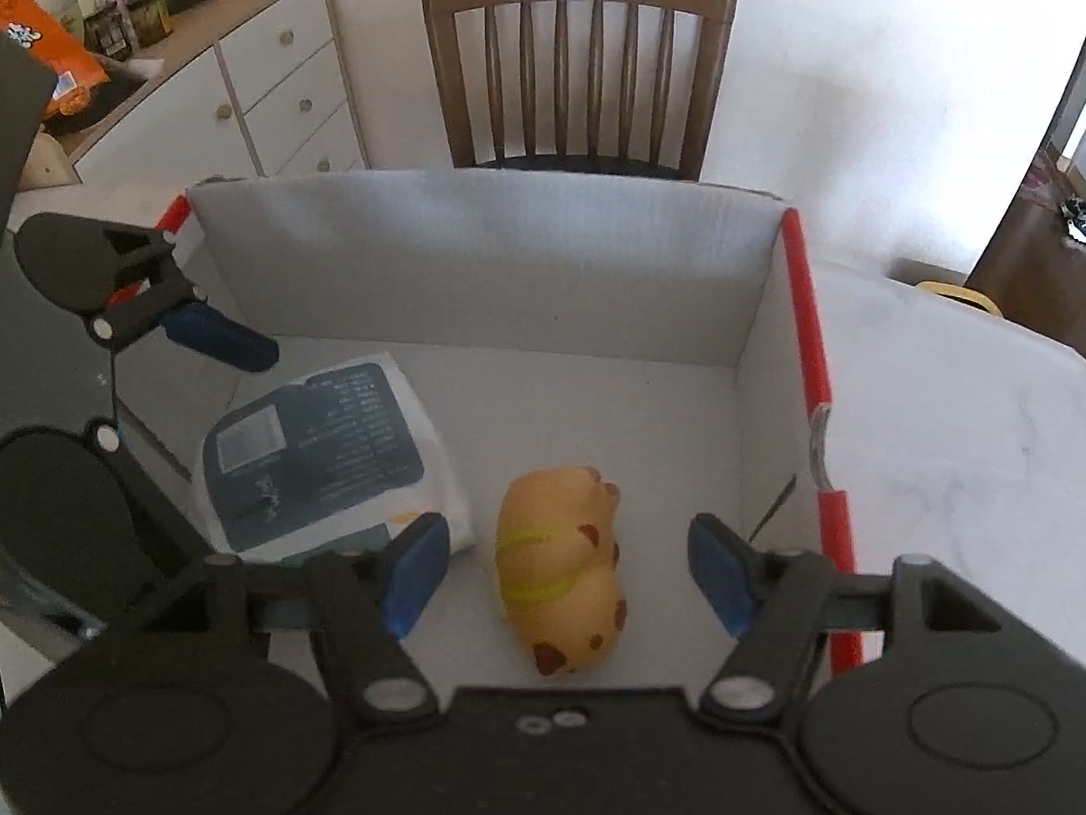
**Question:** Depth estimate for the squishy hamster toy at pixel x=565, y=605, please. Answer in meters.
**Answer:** roughly 0.194 m

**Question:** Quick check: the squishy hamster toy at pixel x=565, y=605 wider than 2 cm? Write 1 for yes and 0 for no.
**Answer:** 1

